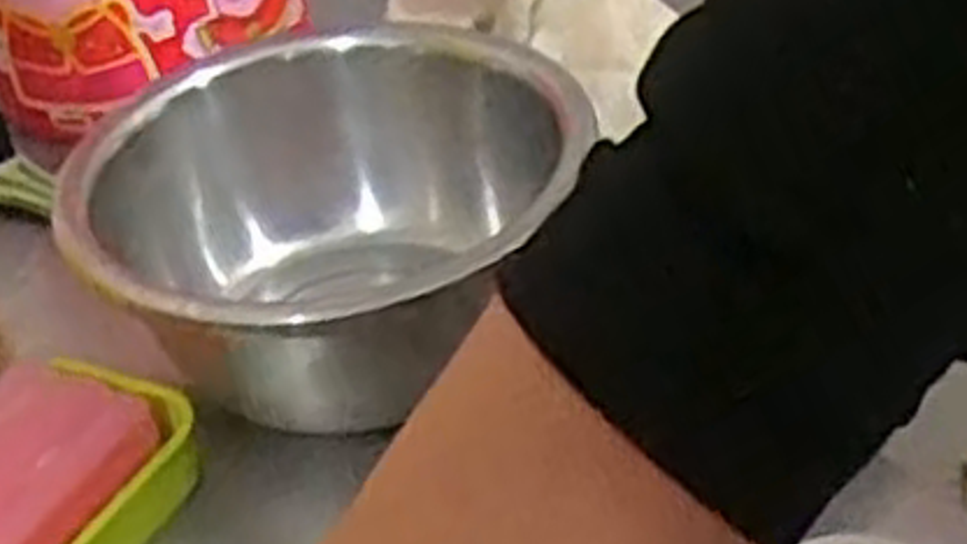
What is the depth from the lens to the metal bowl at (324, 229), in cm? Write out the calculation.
Edges: (53, 195), (568, 195)
Real span across the view ~ 19.3 cm
Apparent span = 568 - 53 = 515 px
Focal length ~ 1540 px
Distance = focal length * real span / apparent span = 1540 * 19.3 / 515 = 57.7 cm
